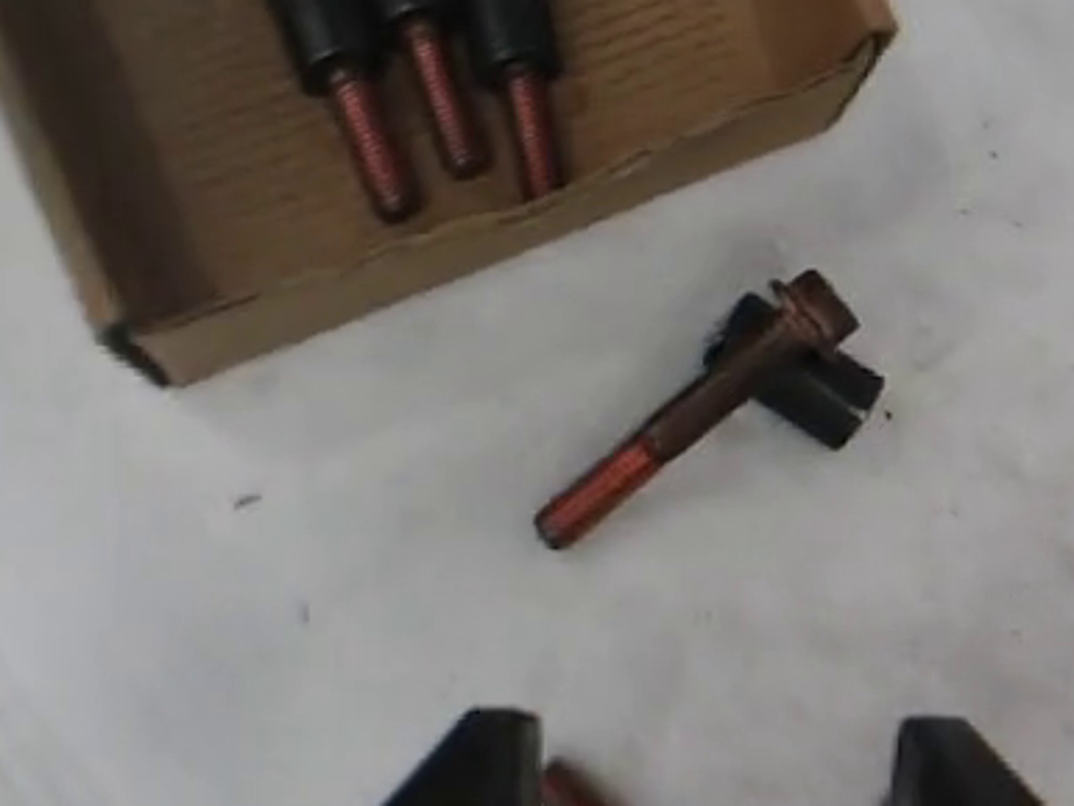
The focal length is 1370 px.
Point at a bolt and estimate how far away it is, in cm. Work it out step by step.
Pixel: (810, 322)
Opposite edges: (539, 516), (836, 293)
Apparent size = √((836 − 539)² + (516 − 293)²) = 371 px
True size ≈ 7.1 cm
Distance from the camera = focal length × true size ÷ apparent size = 1370 × 7.1 ÷ 371 = 26.2 cm
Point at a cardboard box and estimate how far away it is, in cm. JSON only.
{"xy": [723, 12], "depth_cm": 29.7}
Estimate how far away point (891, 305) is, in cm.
29.0
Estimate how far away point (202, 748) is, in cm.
25.8
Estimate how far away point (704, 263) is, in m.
0.29
